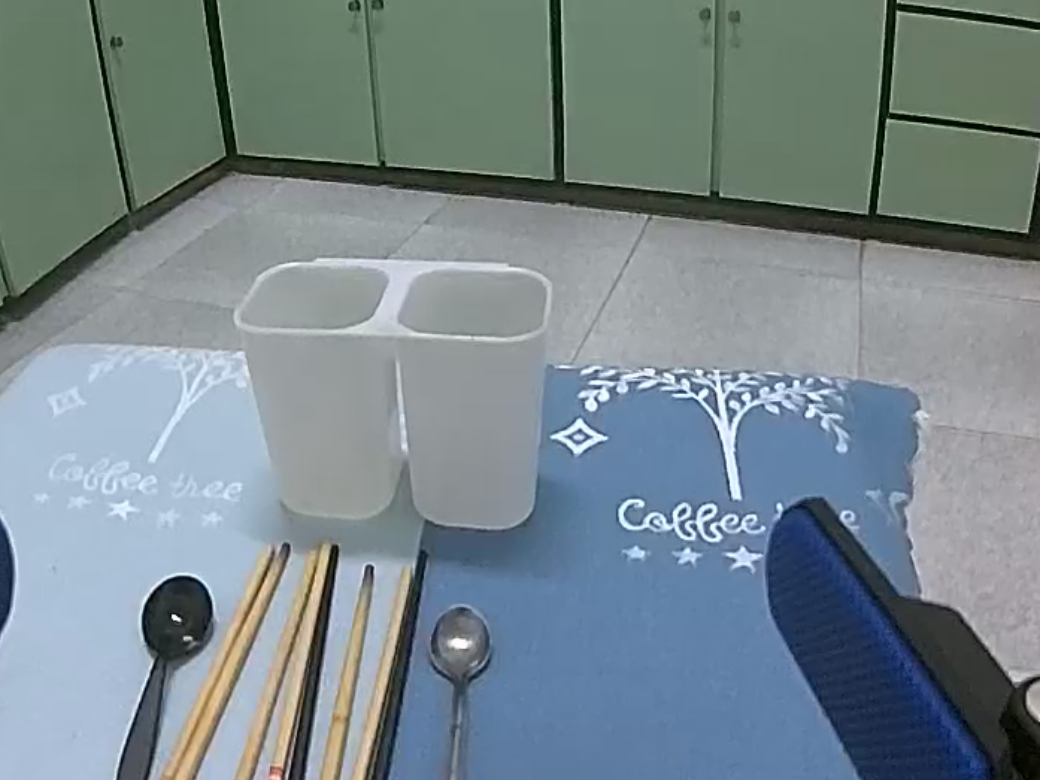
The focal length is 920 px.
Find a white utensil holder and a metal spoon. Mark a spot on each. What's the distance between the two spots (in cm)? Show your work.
White utensil holder: at (333, 336), depth ≈ 42.3 cm
Metal spoon: at (458, 639), depth ≈ 38.7 cm
Gap in the image plane ≈ 14.7 cm
Depth gap = 42.3 − 38.7 = 3.6 cm
Total distance = √(gap in the image plane² + depth gap²) = √(14.7² + 3.6²) = 15.1 cm
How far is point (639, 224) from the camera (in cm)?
200.5
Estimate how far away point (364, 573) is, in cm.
44.4
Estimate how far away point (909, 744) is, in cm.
7.3
